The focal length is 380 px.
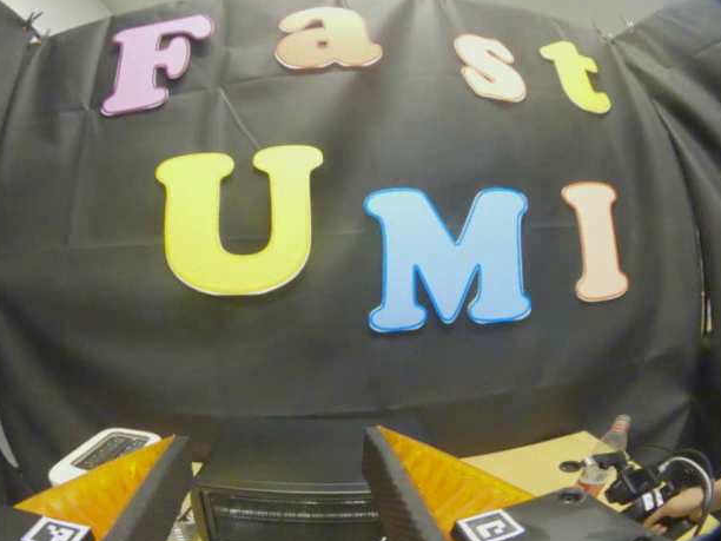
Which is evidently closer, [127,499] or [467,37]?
[127,499]

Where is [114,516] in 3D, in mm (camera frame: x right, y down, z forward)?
(-61, 79, 66)

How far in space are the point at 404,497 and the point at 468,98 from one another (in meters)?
0.90

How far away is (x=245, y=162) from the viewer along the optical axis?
0.73 meters

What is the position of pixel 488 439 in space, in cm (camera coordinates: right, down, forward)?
(32.4, 43.5, 77.3)

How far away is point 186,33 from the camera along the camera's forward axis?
72.0 centimetres

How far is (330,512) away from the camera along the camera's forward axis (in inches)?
19.07

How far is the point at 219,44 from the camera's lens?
72.8cm

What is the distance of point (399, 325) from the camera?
755mm

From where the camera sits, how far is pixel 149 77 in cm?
70.5

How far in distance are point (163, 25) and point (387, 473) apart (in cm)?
113.8

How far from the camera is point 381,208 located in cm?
74.7

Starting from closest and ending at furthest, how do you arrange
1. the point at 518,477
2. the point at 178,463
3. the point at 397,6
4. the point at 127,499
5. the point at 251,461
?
the point at 127,499 < the point at 178,463 < the point at 251,461 < the point at 518,477 < the point at 397,6

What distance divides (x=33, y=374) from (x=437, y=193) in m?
1.07

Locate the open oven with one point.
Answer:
(290, 505)

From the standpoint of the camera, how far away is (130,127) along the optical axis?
68.8cm

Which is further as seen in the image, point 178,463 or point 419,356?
point 419,356

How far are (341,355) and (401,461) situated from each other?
0.63m
